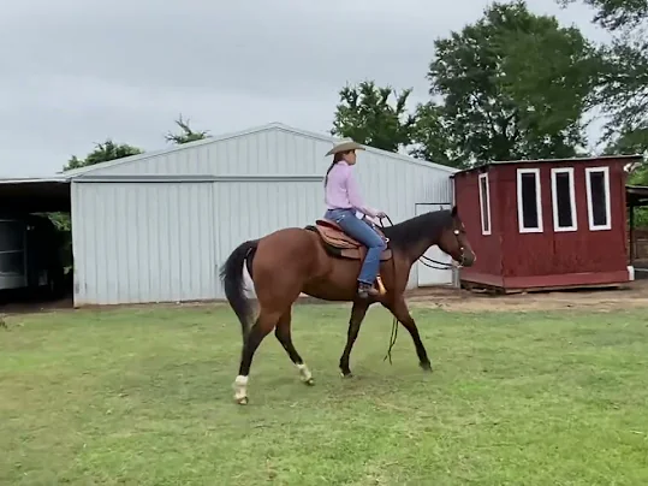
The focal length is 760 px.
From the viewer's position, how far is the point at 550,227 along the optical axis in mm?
14265

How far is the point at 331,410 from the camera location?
534 cm

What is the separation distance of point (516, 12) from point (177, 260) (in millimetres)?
32784

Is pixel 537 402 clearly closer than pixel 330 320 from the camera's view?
Yes

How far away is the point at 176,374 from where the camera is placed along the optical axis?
710 centimetres

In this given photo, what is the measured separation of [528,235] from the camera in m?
14.3

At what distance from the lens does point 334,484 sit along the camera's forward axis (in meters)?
3.77

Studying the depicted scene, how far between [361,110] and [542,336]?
114 feet

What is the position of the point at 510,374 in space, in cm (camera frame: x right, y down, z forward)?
(158, 111, 639)

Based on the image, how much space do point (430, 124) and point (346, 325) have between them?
3184 centimetres

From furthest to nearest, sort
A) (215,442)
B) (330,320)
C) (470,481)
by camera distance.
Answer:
1. (330,320)
2. (215,442)
3. (470,481)

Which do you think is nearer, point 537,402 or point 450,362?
point 537,402

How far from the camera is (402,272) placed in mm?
6648

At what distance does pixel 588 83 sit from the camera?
64.5 feet

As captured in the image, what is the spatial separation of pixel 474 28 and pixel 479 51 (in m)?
1.62

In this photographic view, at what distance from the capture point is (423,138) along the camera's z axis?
4130 cm

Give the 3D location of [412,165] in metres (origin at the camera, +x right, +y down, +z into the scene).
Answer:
(1.95, -1.70, 16.64)

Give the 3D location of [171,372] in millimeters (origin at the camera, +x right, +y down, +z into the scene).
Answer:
(-1424, 1209, 7241)

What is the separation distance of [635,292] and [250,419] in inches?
425

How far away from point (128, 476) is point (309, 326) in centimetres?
673

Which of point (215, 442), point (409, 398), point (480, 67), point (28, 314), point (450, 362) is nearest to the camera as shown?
point (215, 442)

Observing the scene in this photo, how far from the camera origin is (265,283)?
19.7ft

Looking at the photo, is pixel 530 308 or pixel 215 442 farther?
pixel 530 308
